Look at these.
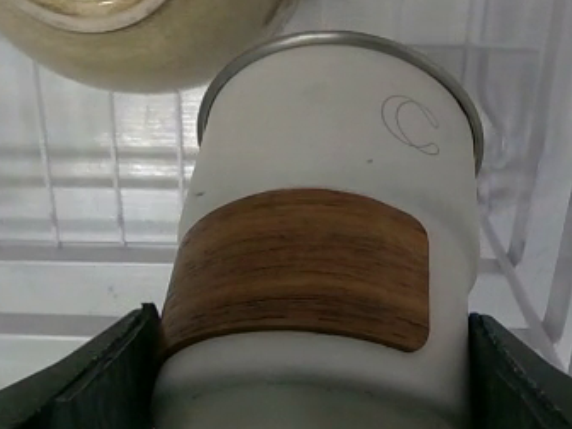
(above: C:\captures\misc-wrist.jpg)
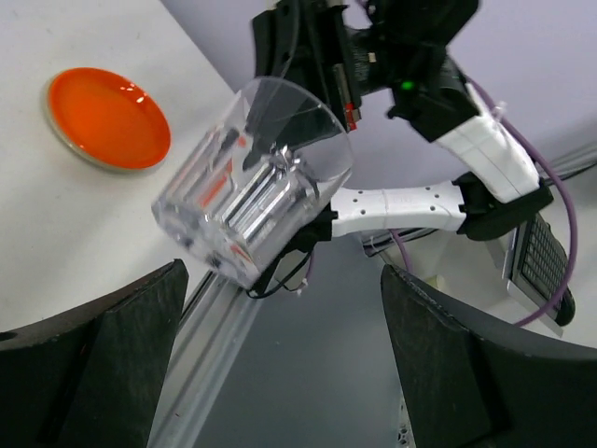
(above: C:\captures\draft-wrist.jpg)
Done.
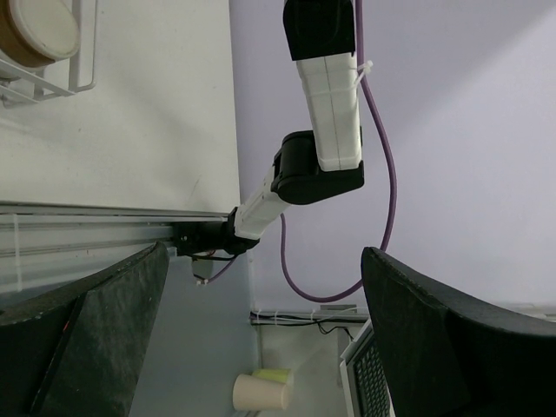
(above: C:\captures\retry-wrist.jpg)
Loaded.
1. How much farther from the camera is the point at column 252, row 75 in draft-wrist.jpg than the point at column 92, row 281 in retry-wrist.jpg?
65.7 cm
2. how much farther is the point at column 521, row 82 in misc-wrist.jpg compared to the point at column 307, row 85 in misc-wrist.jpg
14.2 cm
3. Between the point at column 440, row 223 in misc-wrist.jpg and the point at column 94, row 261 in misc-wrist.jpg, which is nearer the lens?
the point at column 440, row 223 in misc-wrist.jpg
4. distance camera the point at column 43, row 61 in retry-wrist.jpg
32.7 cm
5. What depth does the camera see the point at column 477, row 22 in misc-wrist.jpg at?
27.7 cm
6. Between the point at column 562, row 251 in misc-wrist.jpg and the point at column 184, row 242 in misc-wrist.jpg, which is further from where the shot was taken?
the point at column 562, row 251 in misc-wrist.jpg
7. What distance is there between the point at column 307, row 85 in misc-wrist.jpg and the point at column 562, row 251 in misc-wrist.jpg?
21.7 cm
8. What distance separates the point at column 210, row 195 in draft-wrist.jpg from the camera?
16.8 cm
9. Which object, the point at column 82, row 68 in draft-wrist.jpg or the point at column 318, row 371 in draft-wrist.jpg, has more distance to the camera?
the point at column 318, row 371 in draft-wrist.jpg
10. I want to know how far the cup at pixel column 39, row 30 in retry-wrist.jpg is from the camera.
30.8 cm
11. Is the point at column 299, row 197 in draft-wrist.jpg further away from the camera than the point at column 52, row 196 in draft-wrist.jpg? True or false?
false
